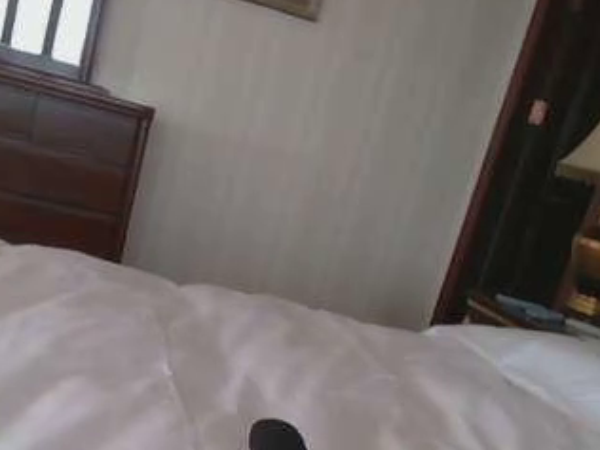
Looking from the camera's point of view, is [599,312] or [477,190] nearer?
[599,312]

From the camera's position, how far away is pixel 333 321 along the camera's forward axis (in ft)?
4.30

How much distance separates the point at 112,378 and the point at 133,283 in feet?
1.45

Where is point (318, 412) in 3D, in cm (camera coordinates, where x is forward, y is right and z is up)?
(79.1, 1.9, -20.2)

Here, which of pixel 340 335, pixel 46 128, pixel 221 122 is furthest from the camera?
pixel 221 122

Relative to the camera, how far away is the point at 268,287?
344.3 centimetres

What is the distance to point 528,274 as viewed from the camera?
11.532 feet

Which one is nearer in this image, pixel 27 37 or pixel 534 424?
pixel 534 424

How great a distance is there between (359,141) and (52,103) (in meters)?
1.41

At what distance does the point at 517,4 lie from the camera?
11.577ft

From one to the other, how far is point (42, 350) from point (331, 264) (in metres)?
2.80

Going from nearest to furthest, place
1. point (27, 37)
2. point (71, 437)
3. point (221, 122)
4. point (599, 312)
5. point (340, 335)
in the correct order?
point (71, 437) < point (340, 335) < point (599, 312) < point (27, 37) < point (221, 122)

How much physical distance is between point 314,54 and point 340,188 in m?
0.59

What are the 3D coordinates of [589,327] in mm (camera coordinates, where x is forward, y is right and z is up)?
(2231, 843, -304)

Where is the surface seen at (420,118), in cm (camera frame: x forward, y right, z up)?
(349.8, 53.4, 46.6)

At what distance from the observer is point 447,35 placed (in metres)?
3.46

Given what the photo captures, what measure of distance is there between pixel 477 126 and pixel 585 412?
2580 millimetres

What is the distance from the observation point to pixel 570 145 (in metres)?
3.44

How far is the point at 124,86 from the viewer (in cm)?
310.8

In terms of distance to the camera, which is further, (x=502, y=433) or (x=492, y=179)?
(x=492, y=179)

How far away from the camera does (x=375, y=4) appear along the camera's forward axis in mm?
3347

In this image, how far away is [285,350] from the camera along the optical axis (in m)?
0.98

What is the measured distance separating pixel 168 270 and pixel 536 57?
6.086ft
